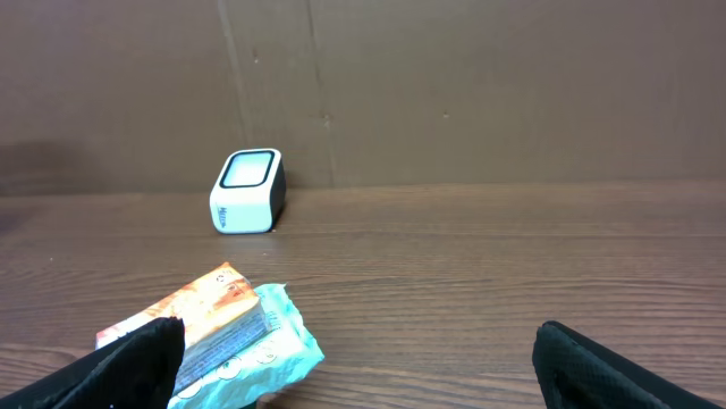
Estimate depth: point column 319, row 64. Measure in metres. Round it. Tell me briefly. The depth of point column 319, row 64 is 0.57 m.
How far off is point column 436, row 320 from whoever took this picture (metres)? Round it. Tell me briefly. The range from the camera to point column 436, row 320 is 0.34 m.
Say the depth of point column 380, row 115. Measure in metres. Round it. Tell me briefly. Point column 380, row 115 is at a depth of 0.58 m.
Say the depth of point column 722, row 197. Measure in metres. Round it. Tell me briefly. Measured from the camera, point column 722, row 197 is 0.48 m away.
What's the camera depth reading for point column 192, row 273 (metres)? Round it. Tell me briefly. The z-distance from the camera to point column 192, row 273 is 0.45 m.
